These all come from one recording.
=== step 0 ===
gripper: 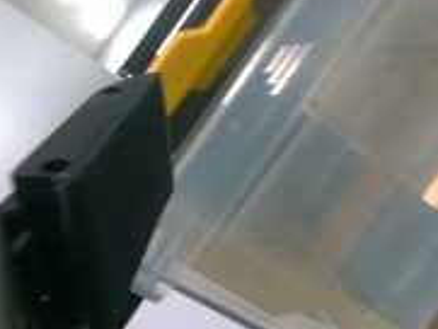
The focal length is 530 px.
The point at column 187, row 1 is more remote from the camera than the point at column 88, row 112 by 1.53 meters.
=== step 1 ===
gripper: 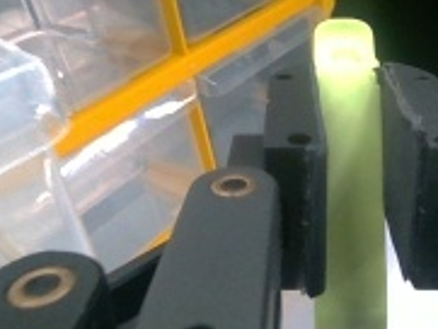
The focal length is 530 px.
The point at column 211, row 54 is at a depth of 0.30 meters.
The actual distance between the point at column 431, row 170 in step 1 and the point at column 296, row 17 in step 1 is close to 0.28 meters.
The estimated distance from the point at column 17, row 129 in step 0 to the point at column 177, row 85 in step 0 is 1.54 meters.
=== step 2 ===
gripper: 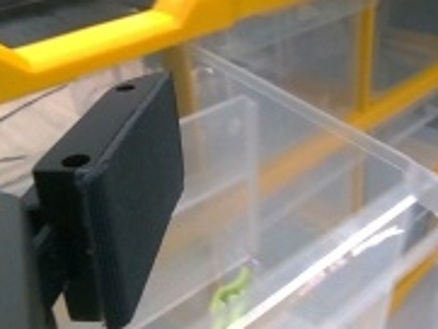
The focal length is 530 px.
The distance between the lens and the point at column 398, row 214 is 0.12 meters.
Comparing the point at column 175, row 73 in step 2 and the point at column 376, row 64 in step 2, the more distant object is the point at column 376, row 64 in step 2.
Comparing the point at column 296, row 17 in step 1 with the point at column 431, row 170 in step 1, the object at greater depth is the point at column 296, row 17 in step 1.
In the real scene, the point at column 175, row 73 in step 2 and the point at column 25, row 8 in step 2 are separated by 0.06 meters, point to point.
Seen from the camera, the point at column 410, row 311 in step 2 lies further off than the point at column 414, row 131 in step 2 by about 0.08 meters.
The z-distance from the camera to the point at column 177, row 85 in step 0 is 0.21 meters.
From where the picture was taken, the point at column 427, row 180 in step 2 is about 0.12 meters away.
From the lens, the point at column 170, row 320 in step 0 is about 1.83 meters away.
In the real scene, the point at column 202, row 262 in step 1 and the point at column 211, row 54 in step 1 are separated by 0.24 meters, point to point.
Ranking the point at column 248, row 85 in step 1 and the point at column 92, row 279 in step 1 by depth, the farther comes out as the point at column 248, row 85 in step 1.
